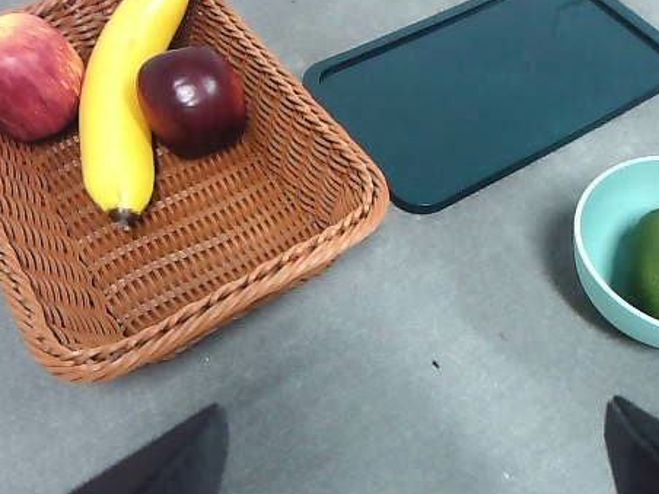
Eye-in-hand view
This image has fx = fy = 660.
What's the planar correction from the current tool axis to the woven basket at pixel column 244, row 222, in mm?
left: 111 millimeters, down: 53 millimeters
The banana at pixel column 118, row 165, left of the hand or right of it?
left
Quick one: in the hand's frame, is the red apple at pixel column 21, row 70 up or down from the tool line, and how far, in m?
up: 0.038 meters
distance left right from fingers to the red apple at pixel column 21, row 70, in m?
left: 0.240 meters
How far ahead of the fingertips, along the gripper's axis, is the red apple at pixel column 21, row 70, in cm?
approx. 31.0 centimeters
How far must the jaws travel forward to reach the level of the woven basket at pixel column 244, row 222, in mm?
approx. 294 millimeters
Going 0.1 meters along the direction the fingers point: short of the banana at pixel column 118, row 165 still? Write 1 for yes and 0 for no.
1
